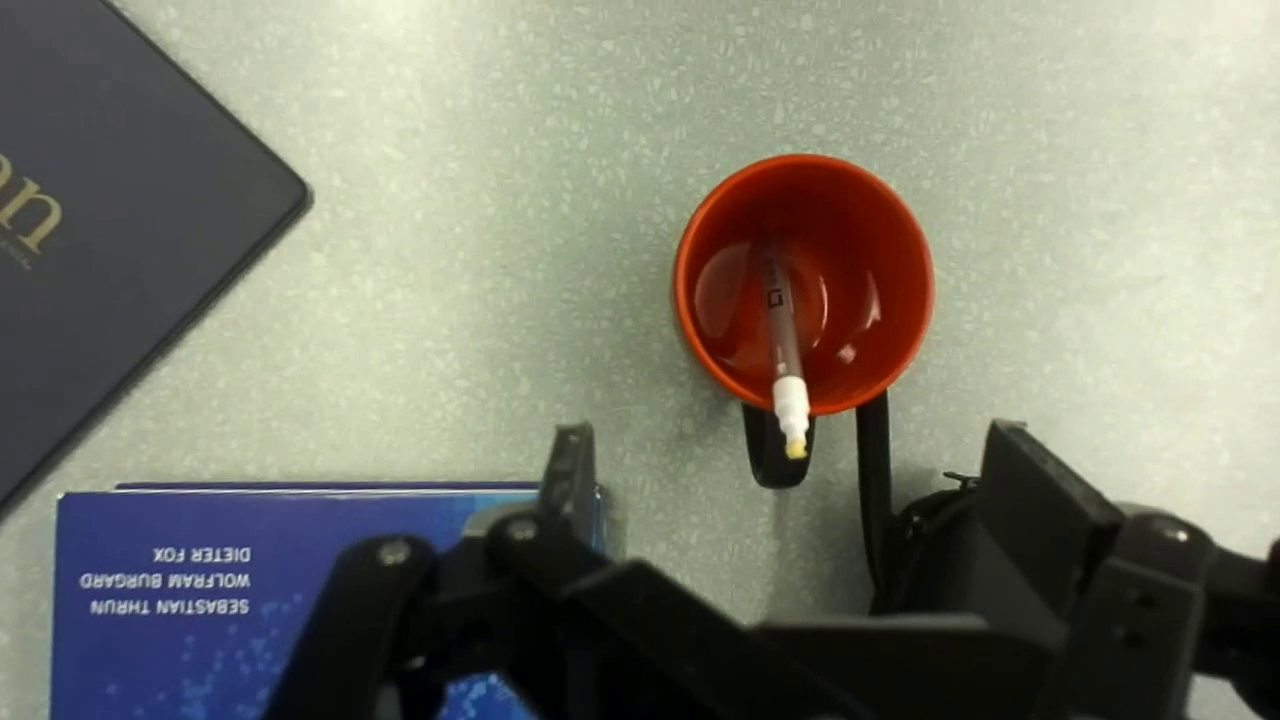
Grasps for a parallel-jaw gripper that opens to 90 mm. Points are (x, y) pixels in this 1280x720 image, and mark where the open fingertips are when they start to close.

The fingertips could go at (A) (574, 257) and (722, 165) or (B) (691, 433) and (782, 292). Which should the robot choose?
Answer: B

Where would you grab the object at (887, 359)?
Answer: [[737, 432], [940, 285]]

